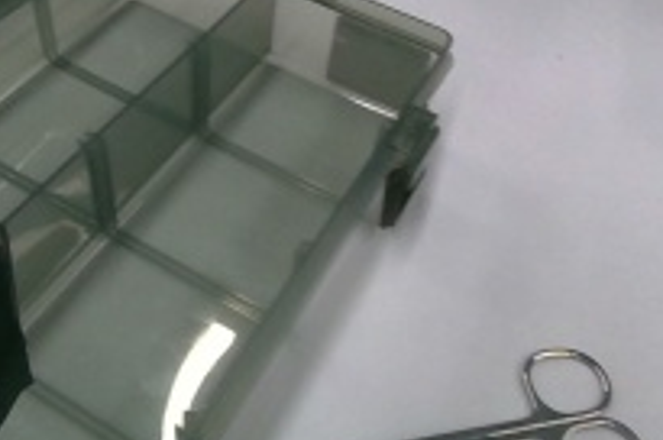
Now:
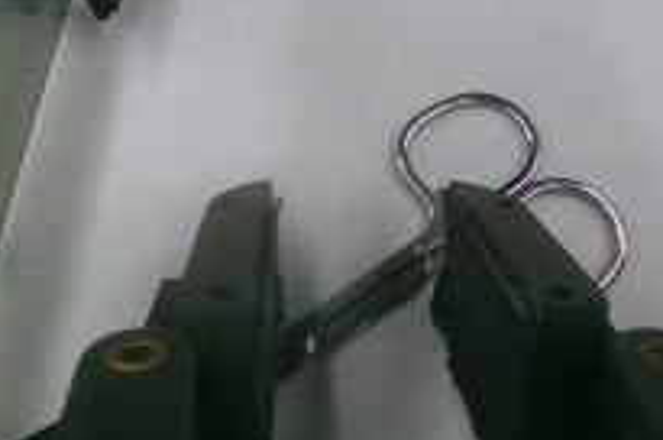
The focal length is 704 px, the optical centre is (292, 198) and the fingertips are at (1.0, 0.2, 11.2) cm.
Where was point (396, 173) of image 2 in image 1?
[520, 380]
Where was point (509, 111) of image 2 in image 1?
[596, 370]
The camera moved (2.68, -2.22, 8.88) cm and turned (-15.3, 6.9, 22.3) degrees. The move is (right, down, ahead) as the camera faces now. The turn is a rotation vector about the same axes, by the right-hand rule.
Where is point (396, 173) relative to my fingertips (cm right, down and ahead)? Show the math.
Same point in image 1: (520, 380)
Lens distortion: small
Without the rotation = (520, 380) rotated by (15.3, -6.9, -22.3) degrees = (442, 111)
Parallax in y = 111 - 173 = -62 px
Pixels from centre = 111 - 198 = -87 px
Depth = (focal length · move down - pixels from centre · move ahead) / parallax = (704 · (-2.22) - (-87) · 8.88) / (-62) = (-1562.88 - (-772.56)) / (-62) = -790.32 / (-62) = 12.7 cm
Right of the camera = (x - centre x) · depth / focal length = (396 - 292) · 12.7 / 704 = 1.9 cm
Down from the camera = (y - centre y) · depth / focal length = (173 - 198) · 12.7 / 704 = -0.5 cm
From the fingertips = (right, down, depth) - fingertips = (1.9, -0.5, 12.7) - (1.0, 0.2, 11.2) = (0.9, -0.7, 1.5) cm
If I closed now, would that point be between the fingertips? no
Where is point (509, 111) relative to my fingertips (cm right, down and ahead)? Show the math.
Same point in image 1: (596, 370)
Lens distortion: small
Without the rotation = (596, 370) rotated by (15.3, -6.9, -22.3) degrees = (504, 75)
Parallax in y = 75 - 111 = -36 px
Pixels from centre = 75 - 198 = -123 px
Depth = (focal length · move down - pixels from centre · move ahead) / parallax = (704 · (-2.22) - (-123) · 8.88) / (-36) = (-1562.88 - (-1092.24)) / (-36) = -470.64 / (-36) = 13.1 cm
Right of the camera = (x - centre x) · depth / focal length = (509 - 292) · 13.1 / 704 = 4.0 cm
Down from the camera = (y - centre y) · depth / focal length = (111 - 198) · 13.1 / 704 = -1.6 cm
From the fingertips = (right, down, depth) - fingertips = (4.0, -1.6, 13.1) - (1.0, 0.2, 11.2) = (3.0, -1.8, 1.9) cm
If I closed now, would that point be between the fingertips? no
